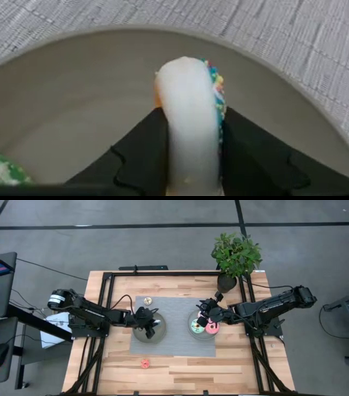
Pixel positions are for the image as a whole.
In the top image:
Could you estimate how far the small blue sprinkled donut at pixel (x=188, y=119) is from the fingertips of the gripper, in cm? Answer in a sentence.
The gap between the jaw tips and the small blue sprinkled donut at pixel (x=188, y=119) is about 2.0 cm.
